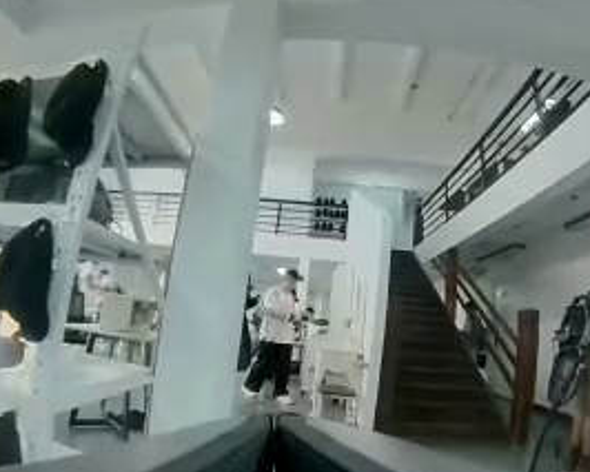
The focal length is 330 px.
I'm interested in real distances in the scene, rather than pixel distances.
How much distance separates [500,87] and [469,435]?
631.4 cm

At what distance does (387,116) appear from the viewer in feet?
24.535

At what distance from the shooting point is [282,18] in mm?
1394

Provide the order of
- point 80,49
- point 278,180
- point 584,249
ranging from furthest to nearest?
point 278,180, point 584,249, point 80,49

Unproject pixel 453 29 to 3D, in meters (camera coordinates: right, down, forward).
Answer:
(0.753, -0.969, 1.355)

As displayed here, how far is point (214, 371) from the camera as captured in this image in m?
0.968

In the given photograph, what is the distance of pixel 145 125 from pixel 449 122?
7.925m

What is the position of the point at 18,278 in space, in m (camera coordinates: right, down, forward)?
(-0.538, 0.081, 0.529)

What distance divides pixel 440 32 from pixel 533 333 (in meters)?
2.823

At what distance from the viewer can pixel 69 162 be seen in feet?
2.124

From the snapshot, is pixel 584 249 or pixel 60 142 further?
pixel 584 249

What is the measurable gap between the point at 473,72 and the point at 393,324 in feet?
18.577

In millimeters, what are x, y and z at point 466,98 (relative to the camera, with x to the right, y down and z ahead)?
(3746, -2983, 6555)

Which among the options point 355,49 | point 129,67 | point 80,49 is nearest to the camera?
point 129,67

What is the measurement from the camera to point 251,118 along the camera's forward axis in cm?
115.6

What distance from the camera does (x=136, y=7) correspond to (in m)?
1.420

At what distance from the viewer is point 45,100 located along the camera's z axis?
2.528 feet

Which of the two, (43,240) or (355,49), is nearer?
(43,240)

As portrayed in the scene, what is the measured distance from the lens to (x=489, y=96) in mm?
6196

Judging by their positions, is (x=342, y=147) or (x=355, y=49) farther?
(x=342, y=147)

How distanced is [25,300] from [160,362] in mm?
528

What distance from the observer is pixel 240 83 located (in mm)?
1197

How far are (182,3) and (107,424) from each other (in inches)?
107.00
